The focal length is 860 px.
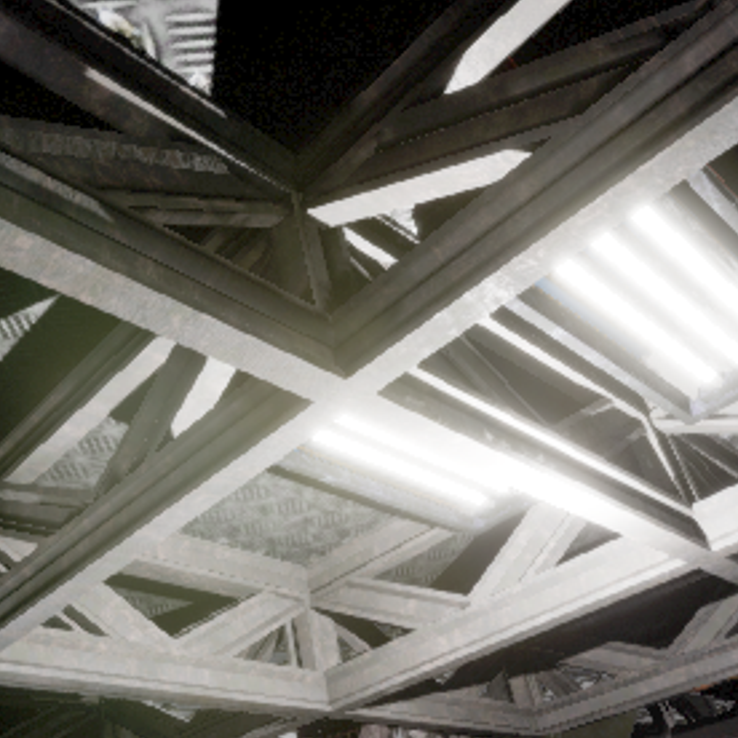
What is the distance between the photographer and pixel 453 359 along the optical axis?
2552 mm

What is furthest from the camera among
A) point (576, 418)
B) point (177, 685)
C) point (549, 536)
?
point (549, 536)

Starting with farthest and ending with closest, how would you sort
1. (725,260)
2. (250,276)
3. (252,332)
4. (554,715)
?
(554,715) → (725,260) → (250,276) → (252,332)

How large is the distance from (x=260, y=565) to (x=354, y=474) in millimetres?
1402

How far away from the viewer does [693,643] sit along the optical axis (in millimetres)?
5262

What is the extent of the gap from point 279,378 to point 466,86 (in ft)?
2.57

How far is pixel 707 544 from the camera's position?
10.9 ft

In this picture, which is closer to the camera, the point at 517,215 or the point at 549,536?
the point at 517,215

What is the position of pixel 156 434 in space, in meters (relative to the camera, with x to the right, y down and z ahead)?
(-0.65, 0.20, 2.52)

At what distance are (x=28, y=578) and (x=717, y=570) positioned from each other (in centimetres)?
263

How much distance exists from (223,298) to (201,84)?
68 cm

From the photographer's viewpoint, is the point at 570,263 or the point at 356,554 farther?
the point at 356,554

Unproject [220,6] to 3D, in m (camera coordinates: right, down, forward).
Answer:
(-0.36, -0.85, 2.07)

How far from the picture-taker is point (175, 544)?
4068 millimetres

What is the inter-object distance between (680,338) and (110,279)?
6.94ft

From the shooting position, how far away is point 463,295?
71.9 inches

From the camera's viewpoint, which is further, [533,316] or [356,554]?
[356,554]

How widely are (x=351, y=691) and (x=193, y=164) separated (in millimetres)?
3053

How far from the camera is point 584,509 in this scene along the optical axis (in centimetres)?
280

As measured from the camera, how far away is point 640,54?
70.0 inches

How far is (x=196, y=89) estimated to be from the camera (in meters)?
2.21

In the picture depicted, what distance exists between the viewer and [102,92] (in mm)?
1930

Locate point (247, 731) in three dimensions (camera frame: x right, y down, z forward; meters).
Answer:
(-0.68, 2.01, 4.54)
